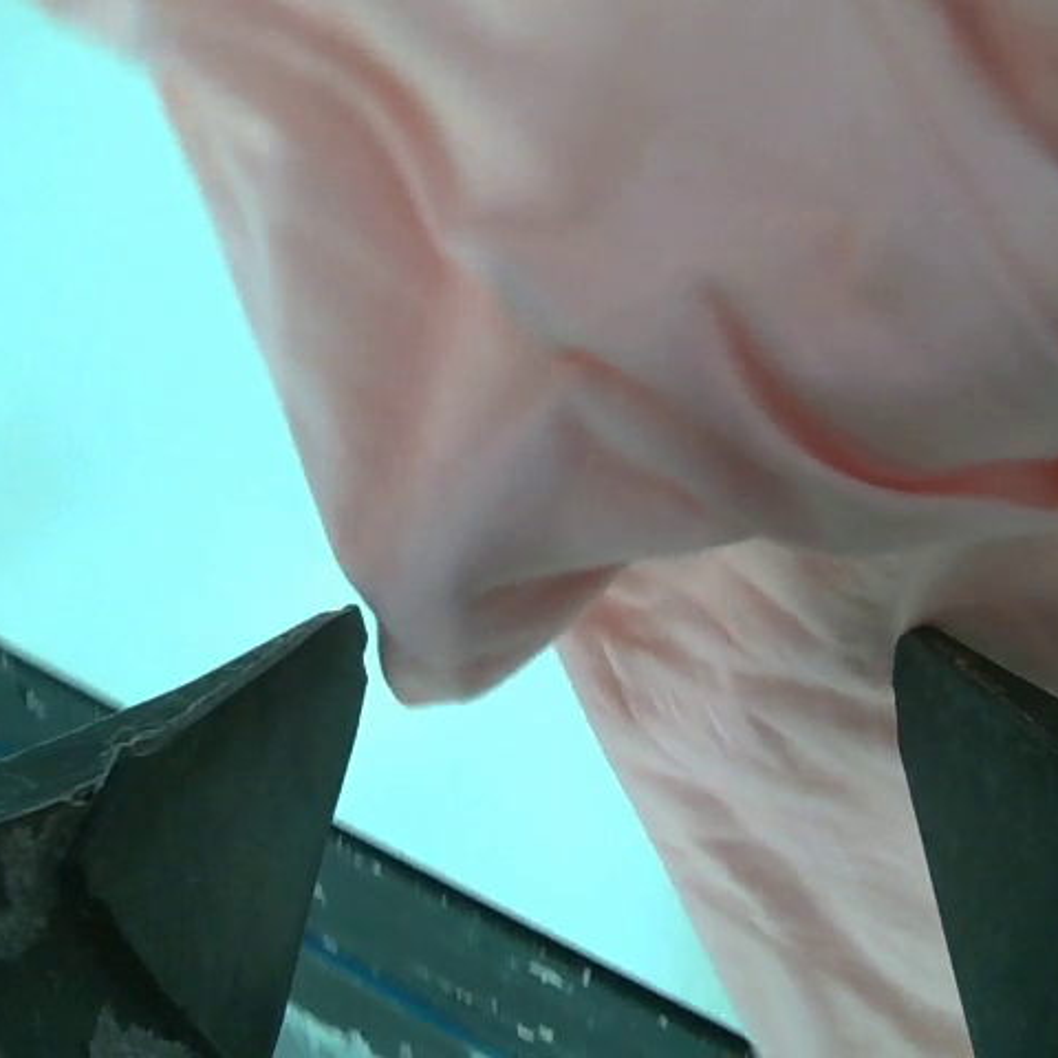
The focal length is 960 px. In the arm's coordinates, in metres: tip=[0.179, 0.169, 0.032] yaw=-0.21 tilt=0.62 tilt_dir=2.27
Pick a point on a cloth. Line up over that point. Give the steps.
Cloth: at (940, 287)
Where the gripper would land: (668, 597)
Offset right in the picture ≈ 0.038 m
Offset up in the picture ≈ 0.058 m
Picture right, in the arm's axes = (cos(yaw), sin(yaw)) = (cos(-0.21), sin(-0.21)) = (0.978, -0.208)
Picture up, in the arm's axes = (-sin(yaw), cos(yaw)) = (0.208, 0.978)
Move = offset right × picture right + offset up × picture up = 0.038 × (0.978, -0.208) + 0.058 × (0.208, 0.978) = (0.049, 0.049) m
New position = tip + move = (0.179, 0.169) + (0.049, 0.049) = (0.228, 0.218) m
Length of the move = √(0.049² + 0.049²) = 0.069 m
Already lined up (within 0.02 m)? 0.069 ≥ 0.02, so no
